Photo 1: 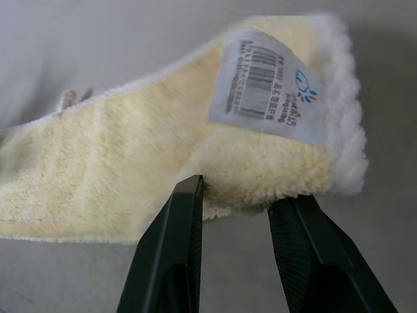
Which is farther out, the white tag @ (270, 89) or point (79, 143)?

point (79, 143)

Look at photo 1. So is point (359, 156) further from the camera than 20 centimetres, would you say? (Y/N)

N

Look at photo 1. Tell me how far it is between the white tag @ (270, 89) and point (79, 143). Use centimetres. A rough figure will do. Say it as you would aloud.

sixteen centimetres

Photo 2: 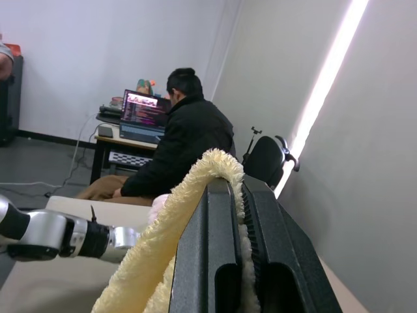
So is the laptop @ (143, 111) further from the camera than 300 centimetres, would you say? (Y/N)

N

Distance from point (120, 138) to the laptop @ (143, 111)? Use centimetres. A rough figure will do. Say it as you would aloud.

twenty-five centimetres

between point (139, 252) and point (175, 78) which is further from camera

point (175, 78)

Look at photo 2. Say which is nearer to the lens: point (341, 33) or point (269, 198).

point (269, 198)

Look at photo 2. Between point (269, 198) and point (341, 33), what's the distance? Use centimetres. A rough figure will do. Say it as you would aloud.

one hundred thirty centimetres

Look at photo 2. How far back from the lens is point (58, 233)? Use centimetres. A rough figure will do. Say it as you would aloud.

thirty-seven centimetres

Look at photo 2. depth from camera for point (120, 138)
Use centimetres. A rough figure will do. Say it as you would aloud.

one hundred twenty-six centimetres

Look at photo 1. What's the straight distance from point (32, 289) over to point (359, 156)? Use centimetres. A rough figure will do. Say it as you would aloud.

twenty-six centimetres

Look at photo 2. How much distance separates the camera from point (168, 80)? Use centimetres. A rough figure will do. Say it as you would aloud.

one hundred twenty-four centimetres

